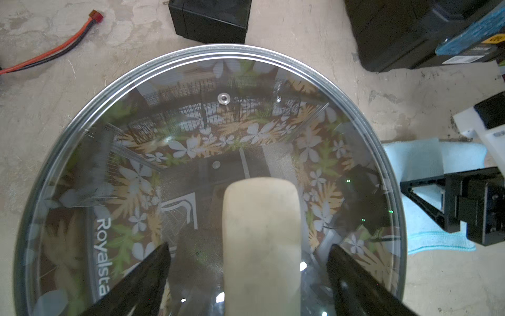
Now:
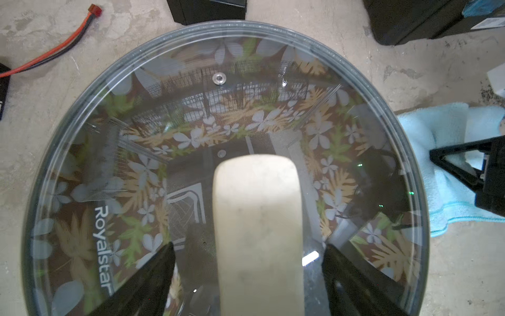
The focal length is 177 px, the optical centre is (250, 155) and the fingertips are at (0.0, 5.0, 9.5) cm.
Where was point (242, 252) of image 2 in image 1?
[248, 268]
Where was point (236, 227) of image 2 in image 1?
[243, 245]
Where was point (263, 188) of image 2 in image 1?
[269, 209]
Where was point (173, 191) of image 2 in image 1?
[168, 200]
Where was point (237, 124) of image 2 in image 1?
[232, 136]
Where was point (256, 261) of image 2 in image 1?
[260, 275]
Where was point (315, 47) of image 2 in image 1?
[310, 73]
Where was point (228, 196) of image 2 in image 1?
[237, 216]
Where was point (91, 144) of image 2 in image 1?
[84, 149]
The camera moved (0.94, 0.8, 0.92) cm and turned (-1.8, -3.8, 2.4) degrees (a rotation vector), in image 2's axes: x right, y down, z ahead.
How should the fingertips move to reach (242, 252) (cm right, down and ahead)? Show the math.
In image 1: (248, 268)
Lens distortion: small
Corrected for the turn = (248, 268) rotated by (1.8, 3.8, -2.4) degrees = (264, 260)
Disparity in x = 264 - 242 = 22 px
Pixels from centre = 264 - 250 = 14 px
Depth = (focal length · move right - pixels from centre · move ahead) / disparity = (177 · 0.94 - 14 · 0.92) / 22 = (166.38 - 12.88) / 22 = 153.5 / 22 = 7.0 cm
Right of the camera ≈ -0.3 cm
Down from the camera ≈ 3.6 cm
From the fingertips = (right, down, depth) - fingertips = (-0.3, 3.6, 7.0) - (0.0, 5.0, 9.5) = (-0.3, -1.4, -2.5) cm
Is that point where the fingertips would close? no
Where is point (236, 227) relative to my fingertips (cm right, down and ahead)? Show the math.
In image 1: (243, 245)
Lens distortion: small
Corrected for the turn = (243, 245) rotated by (1.8, 3.8, -2.4) degrees = (258, 238)
Disparity in x = 258 - 236 = 22 px
Pixels from centre = 258 - 250 = 8 px
Depth = (focal length · move right - pixels from centre · move ahead) / disparity = (177 · 0.94 - 8 · 0.92) / 22 = (166.38 - 7.36) / 22 = 159.02 / 22 = 7.2 cm
Right of the camera = (x - centre x) · depth / focal length = (236 - 250) · 7.2 / 177 = -0.6 cm
Down from the camera = (y - centre y) · depth / focal length = (227 - 155) · 7.2 / 177 = 2.9 cm
From the fingertips = (right, down, depth) - fingertips = (-0.6, 2.9, 7.2) - (0.0, 5.0, 9.5) = (-0.6, -2.1, -2.3) cm
Is that point where the fingertips would close? no
